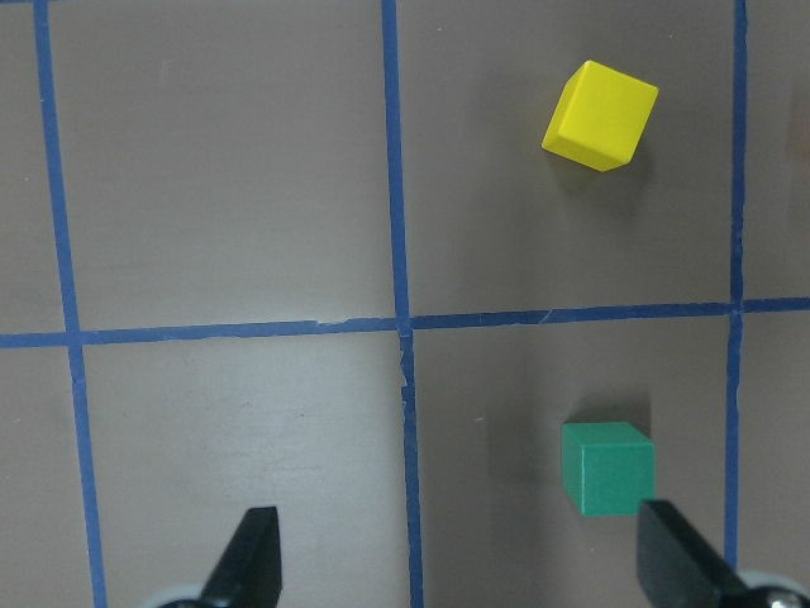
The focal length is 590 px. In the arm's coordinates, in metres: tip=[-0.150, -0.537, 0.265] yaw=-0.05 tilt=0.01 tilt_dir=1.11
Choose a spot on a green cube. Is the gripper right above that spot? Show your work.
Green cube: at (609, 459)
Spot straight below the gripper: (423, 350)
Error right in the image ≈ 0.121 m
Error up in the image ≈ -0.067 m
Image right, in the arm's axes = (cos(yaw), sin(yaw)) = (cos(-0.05), sin(-0.05)) = (0.999, -0.050)
Image up, in the arm's axes = (-sin(yaw), cos(yaw)) = (0.050, 0.999)
Move = error right × image right + error up × image up = 0.121 × (0.999, -0.050) + (-0.067) × (0.050, 0.999) = (0.118, -0.073) m
Goal = tip + move = (-0.150, -0.537) + (0.118, -0.073) = (-0.032, -0.610) m
Distance to move = √(0.118² + (-0.073)²) = 0.139 m
Lined up (within 0.02 m)? 0.139 ≥ 0.02, so no
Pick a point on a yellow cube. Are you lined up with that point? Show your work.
Yellow cube: at (603, 110)
Spot straight below the gripper: (423, 350)
Error right in the image ≈ 0.111 m
Error up in the image ≈ 0.157 m
Image right, in the arm's axes = (cos(yaw), sin(yaw)) = (cos(-0.05), sin(-0.05)) = (0.999, -0.050)
Image up, in the arm's axes = (-sin(yaw), cos(yaw)) = (0.050, 0.999)
Move = error right × image right + error up × image up = 0.111 × (0.999, -0.050) + 0.157 × (0.050, 0.999) = (0.119, 0.151) m
Goal = tip + move = (-0.150, -0.537) + (0.119, 0.151) = (-0.031, -0.386) m
Distance to move = √(0.119² + 0.151²) = 0.192 m
Lined up (within 0.02 m)? 0.192 ≥ 0.02, so no
